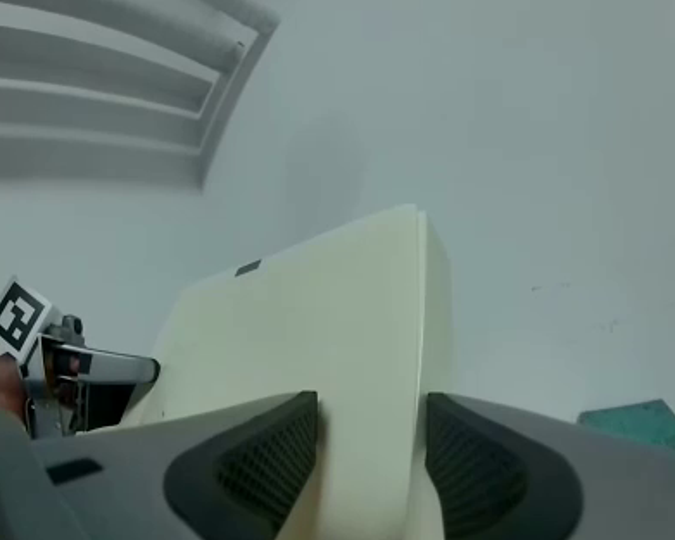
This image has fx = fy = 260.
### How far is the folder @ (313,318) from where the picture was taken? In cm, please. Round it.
13 centimetres.

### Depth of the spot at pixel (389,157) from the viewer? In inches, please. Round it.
21 inches.

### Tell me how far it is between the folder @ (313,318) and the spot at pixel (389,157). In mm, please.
484 millimetres.

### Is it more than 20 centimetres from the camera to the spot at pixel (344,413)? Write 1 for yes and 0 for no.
0

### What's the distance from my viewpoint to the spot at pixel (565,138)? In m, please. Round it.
0.32 metres.

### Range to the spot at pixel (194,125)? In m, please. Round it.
1.00 metres.

